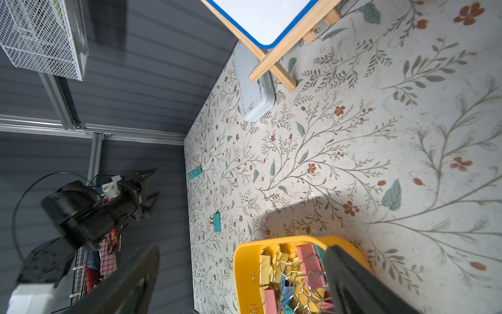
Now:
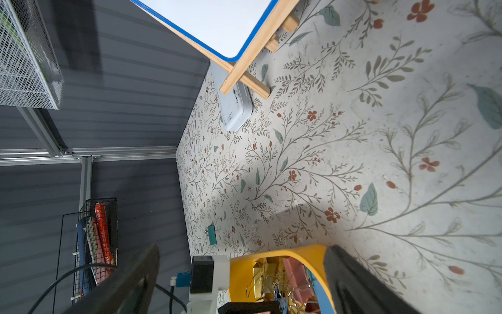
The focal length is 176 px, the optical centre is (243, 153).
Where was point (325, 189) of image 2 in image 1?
[345, 183]
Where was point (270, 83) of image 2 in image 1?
[297, 76]
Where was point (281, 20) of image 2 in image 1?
[327, 10]
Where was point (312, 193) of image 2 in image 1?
[331, 186]
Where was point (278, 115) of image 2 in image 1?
[303, 108]
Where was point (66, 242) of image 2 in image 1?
hidden
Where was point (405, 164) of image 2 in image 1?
[435, 162]
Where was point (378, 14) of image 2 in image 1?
[423, 15]
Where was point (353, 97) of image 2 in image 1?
[387, 95]
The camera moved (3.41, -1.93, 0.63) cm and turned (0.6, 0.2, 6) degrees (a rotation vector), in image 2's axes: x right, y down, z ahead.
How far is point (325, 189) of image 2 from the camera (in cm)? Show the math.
Match in image 1: (345, 183)
Lens distortion: small
Without the rotation = (345, 183) rotated by (-0.6, -0.2, -6) degrees = (347, 174)
Parallax in x = 347 - 325 = 22 px
Pixels from centre = 347 - 243 = 104 px
Depth = (focal length × move right - pixels from centre × move ahead) / parallax = (176 × 3.41 - 104 × 0.63) / 22 = (600.16 - 65.52) / 22 = 534.64 / 22 = 24.3 cm
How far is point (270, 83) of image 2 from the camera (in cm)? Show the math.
Match in image 1: (297, 76)
Lens distortion: small, but non-square pixels can throw off triangulation
Depth by eye ≈ 31.7 cm
